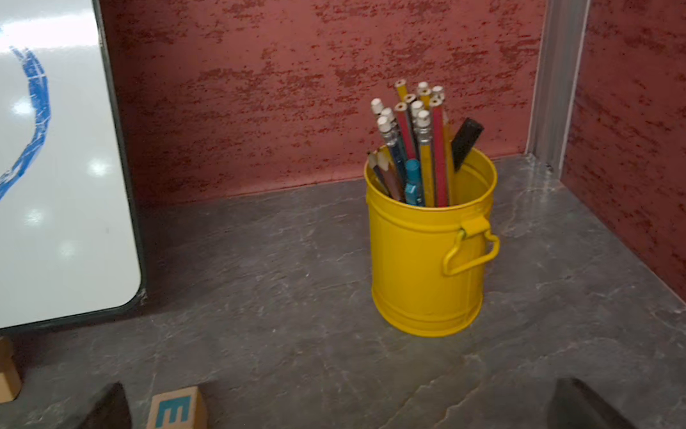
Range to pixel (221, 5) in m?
0.423
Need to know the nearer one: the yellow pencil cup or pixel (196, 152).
yellow pencil cup
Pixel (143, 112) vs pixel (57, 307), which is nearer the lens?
pixel (57, 307)
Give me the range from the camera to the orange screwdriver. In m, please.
Not visible.
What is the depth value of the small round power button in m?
Not in view.
